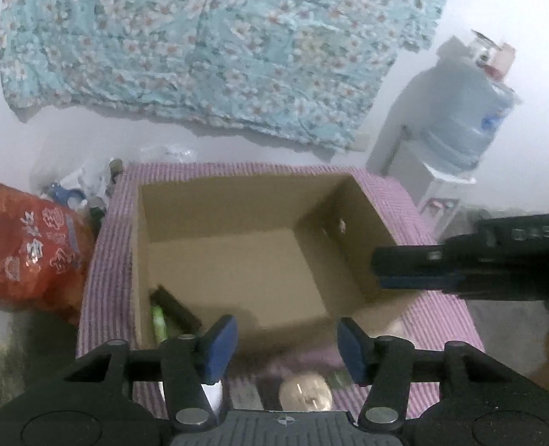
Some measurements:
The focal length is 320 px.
(1) Looking at this photo, what's the depth of the small green-and-white tube at (158, 323)? Report lengths in inches.
Solution: 13.1
(2) Taking the black cylinder at (177, 310) as the reference, how far behind it is the floral cloth at (218, 44) in depth? Report lengths in inches.
Solution: 16.9
(3) From the camera, how far is the blue bottle at (457, 124)? Report lengths in inches.
Solution: 35.2
(4) What's the distance from my viewpoint to the red printed bag at (30, 253)? Report lengths in inches.
Solution: 22.6
(5) What's the range from the camera to the spot at (455, 50)? Report lengths in inches.
Solution: 34.1
